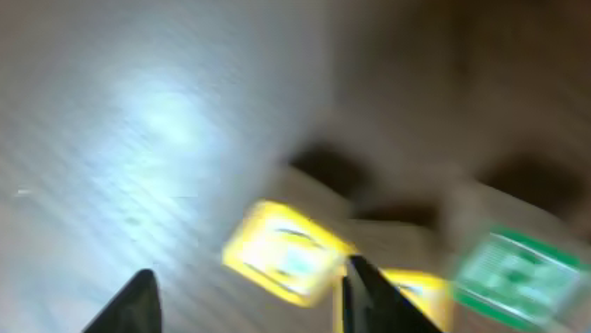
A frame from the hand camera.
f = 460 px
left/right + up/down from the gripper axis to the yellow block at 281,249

14 millimeters to the right, 23 millimeters down.

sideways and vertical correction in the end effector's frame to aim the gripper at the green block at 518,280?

84 millimeters to the right, 25 millimeters down.

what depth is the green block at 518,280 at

~135 millimeters.

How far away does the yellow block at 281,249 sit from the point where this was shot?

~146 millimeters.

